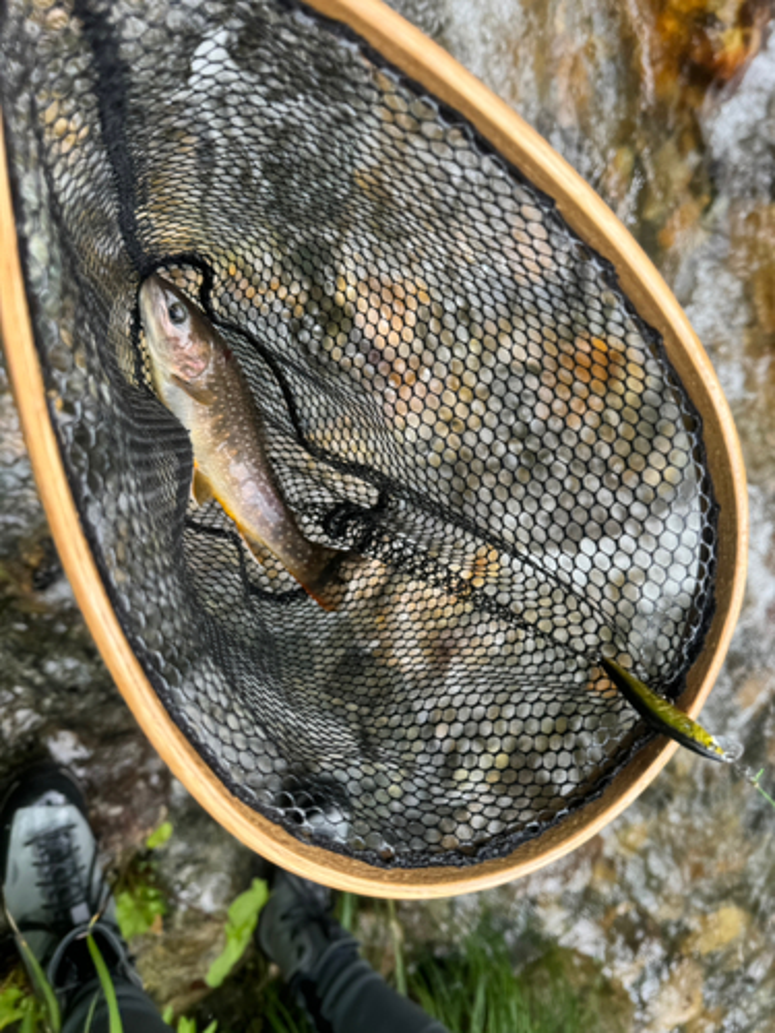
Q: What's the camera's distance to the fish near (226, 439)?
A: 468 millimetres.
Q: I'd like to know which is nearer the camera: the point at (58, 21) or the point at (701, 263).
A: The closer one is the point at (58, 21).
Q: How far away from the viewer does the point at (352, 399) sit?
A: 456 millimetres.
